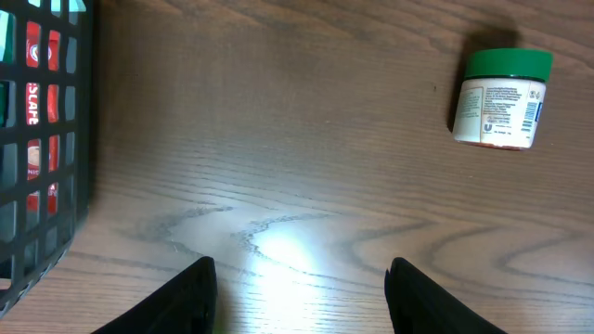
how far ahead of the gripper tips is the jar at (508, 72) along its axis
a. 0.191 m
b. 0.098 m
a
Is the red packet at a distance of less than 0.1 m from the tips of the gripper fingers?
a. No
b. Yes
a
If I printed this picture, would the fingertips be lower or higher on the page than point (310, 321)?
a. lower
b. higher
b
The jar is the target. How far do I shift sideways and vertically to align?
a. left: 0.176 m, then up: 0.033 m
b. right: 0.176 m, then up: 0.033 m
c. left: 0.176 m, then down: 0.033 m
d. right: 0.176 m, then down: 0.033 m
b
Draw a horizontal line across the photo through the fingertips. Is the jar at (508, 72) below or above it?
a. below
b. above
b
